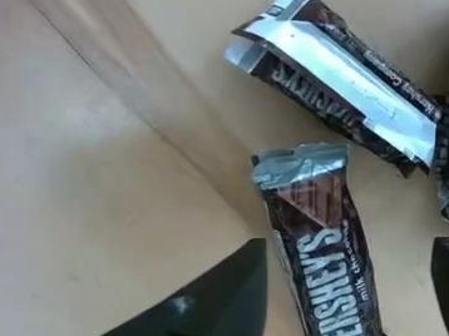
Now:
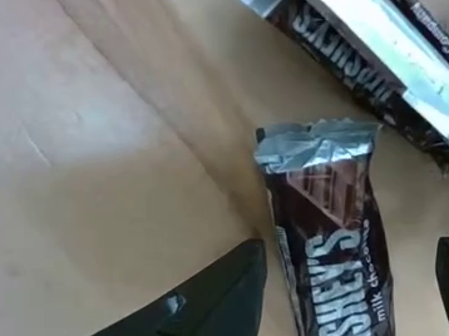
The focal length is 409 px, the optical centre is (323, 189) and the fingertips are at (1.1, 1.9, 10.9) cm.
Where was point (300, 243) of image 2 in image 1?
[292, 243]
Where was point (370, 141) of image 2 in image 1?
[343, 157]
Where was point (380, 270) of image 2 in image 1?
[361, 259]
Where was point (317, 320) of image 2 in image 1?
[312, 302]
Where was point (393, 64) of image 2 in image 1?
[353, 99]
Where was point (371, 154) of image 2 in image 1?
[345, 167]
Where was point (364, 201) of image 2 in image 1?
[342, 204]
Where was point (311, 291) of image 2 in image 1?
[305, 279]
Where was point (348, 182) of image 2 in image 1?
[327, 191]
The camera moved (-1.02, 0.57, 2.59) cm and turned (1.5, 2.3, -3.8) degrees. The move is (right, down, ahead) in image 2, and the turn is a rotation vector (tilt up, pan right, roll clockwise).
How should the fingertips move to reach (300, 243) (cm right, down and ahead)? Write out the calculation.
Same point in image 1: (292, 243)
Lens distortion: small
With the camera's turn undone = (292, 243) rotated by (-1.5, -2.3, 3.8) degrees = (271, 251)
Disparity in x = 271 - 300 = -29 px
Pixels from centre = 271 - 323 = -52 px
Depth = (focal length * move right - pixels from centre * move ahead) / disparity = (409 * (-1.02) - (-52) * 2.59) / (-29) = (-417.18 - (-134.68)) / (-29) = -282.5 / (-29) = 9.7 cm
Right of the camera = (x - centre x) * depth / focal length = (300 - 323) * 9.7 / 409 = -0.5 cm
Down from the camera = (y - centre y) * depth / focal length = (243 - 189) * 9.7 / 409 = 1.3 cm
Offset = (right, down, depth) - fingertips = (-0.5, 1.3, 9.7) - (1.1, 1.9, 10.9) = (-1.6, -0.6, -1.2) cm
Would closing now pinch that exact spot? yes
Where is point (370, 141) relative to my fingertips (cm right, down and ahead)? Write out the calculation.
Same point in image 1: (343, 157)
Lens distortion: small
With the camera's turn undone = (343, 157) rotated by (-1.5, -2.3, 3.8) degrees = (328, 169)
Disparity in x = 328 - 370 = -42 px
Pixels from centre = 328 - 323 = 5 px
Depth = (focal length * move right - pixels from centre * move ahead) / disparity = (409 * (-1.02) - 5 * 2.59) / (-42) = (-417.18 - 12.95) / (-42) = -430.13 / (-42) = 10.2 cm
Right of the camera = (x - centre x) * depth / focal length = (370 - 323) * 10.2 / 409 = 1.2 cm
Down from the camera = (y - centre y) * depth / focal length = (141 - 189) * 10.2 / 409 = -1.2 cm
Offset = (right, down, depth) - fingertips = (1.2, -1.2, 10.2) - (1.1, 1.9, 10.9) = (0.1, -3.1, -0.7) cm
Would closing now pinch that exact spot? no
